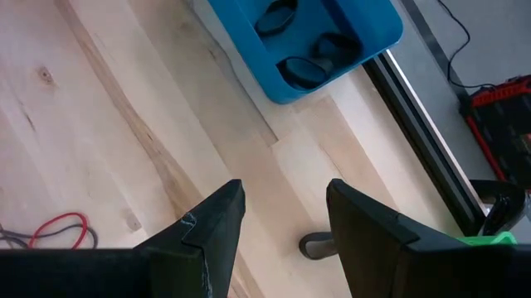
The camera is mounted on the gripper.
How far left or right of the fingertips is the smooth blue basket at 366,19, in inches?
right by 3.5 in

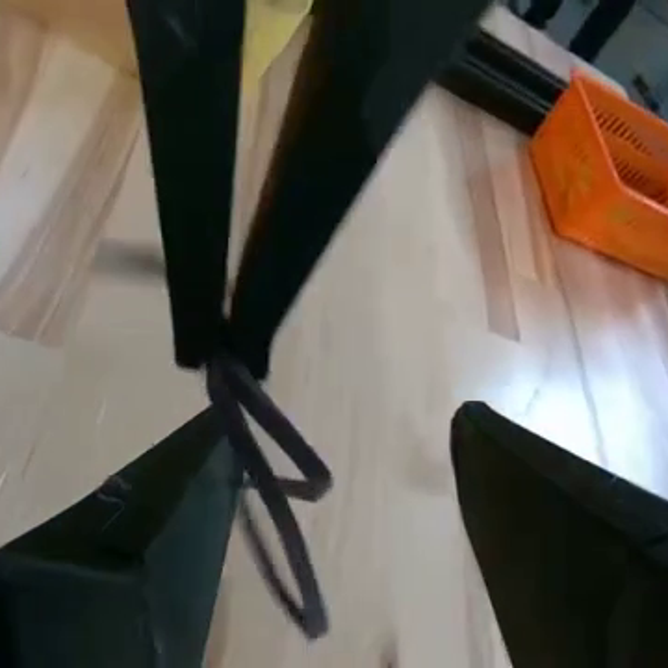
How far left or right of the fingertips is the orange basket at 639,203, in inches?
right by 7.7 in

